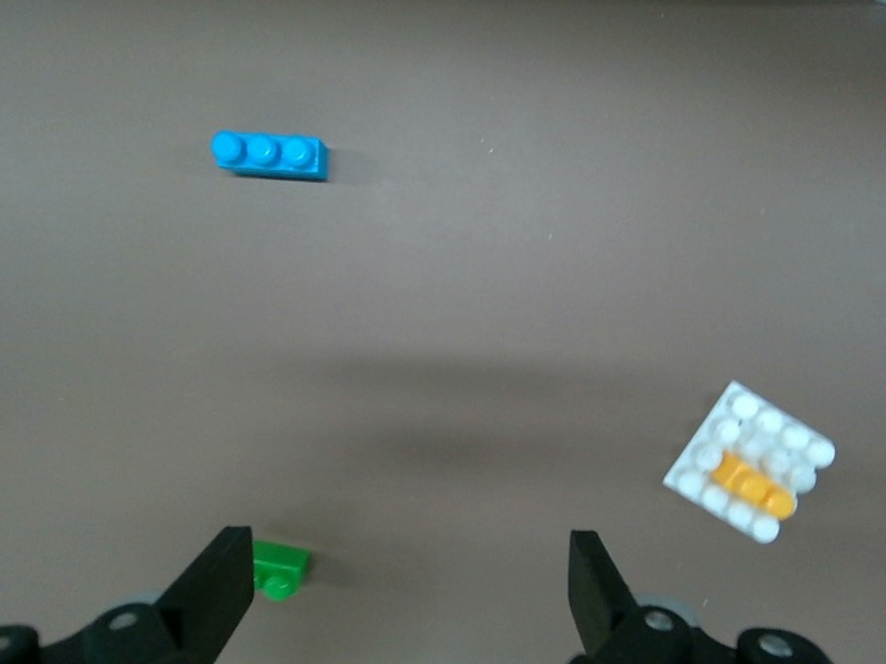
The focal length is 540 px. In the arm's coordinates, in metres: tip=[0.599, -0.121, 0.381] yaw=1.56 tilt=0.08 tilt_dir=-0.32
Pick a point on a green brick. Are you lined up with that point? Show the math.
Green brick: at (281, 567)
Going straight down, the gripper lands at: (446, 338)
Error right in the image ≈ -0.173 m
Error up in the image ≈ -0.228 m
Image right, in the arm's axes = (cos(yaw), sin(yaw)) = (cos(1.56), sin(1.56)) = (0.011, 1.000)
Image up, in the arm's axes = (-sin(yaw), cos(yaw)) = (-1.000, 0.011)
Move = error right * image right + error up * image up = -0.173 * (0.011, 1.000) + (-0.228) * (-1.000, 0.011) = (0.226, -0.176) m
Goal = tip + move = (0.599, -0.121) + (0.226, -0.176) = (0.825, -0.297) m
Length of the move = sqrt(0.226^2 + (-0.176)^2) = 0.286 m
Lined up (within 0.02 m)? 0.286 >= 0.02, so no
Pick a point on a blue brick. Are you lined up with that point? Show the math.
Blue brick: at (273, 152)
Going straight down, the gripper lands at: (446, 338)
Error right in the image ≈ -0.148 m
Error up in the image ≈ 0.178 m
Image right, in the arm's axes = (cos(yaw), sin(yaw)) = (cos(1.56), sin(1.56)) = (0.011, 1.000)
Image up, in the arm's axes = (-sin(yaw), cos(yaw)) = (-1.000, 0.011)
Move = error right * image right + error up * image up = -0.148 * (0.011, 1.000) + 0.178 * (-1.000, 0.011) = (-0.180, -0.146) m
Goal = tip + move = (0.599, -0.121) + (-0.180, -0.146) = (0.419, -0.267) m
Length of the move = sqrt((-0.180)^2 + (-0.146)^2) = 0.232 m
Lined up (within 0.02 m)? 0.232 >= 0.02, so no
